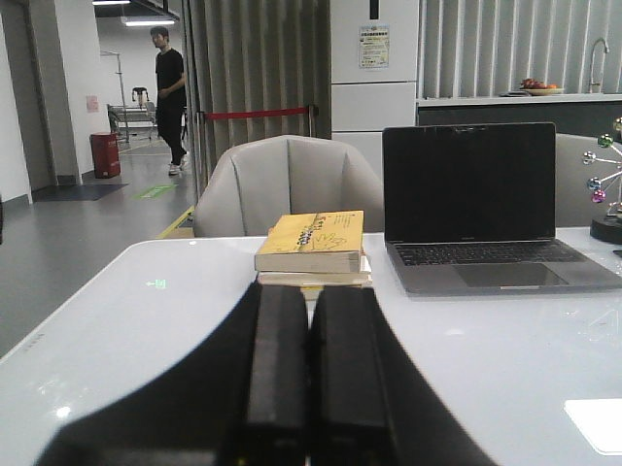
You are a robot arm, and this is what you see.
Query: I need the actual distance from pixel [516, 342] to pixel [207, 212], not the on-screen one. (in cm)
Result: 74.8 cm
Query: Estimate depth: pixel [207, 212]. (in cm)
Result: 109.8 cm
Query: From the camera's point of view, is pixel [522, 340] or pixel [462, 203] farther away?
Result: pixel [462, 203]
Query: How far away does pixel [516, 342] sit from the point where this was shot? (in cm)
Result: 53.2 cm
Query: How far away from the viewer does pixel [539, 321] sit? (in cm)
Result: 57.4 cm
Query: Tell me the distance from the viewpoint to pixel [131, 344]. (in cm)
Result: 55.7 cm
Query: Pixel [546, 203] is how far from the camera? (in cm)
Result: 84.2 cm
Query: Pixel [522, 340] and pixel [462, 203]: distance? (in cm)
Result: 34.8 cm
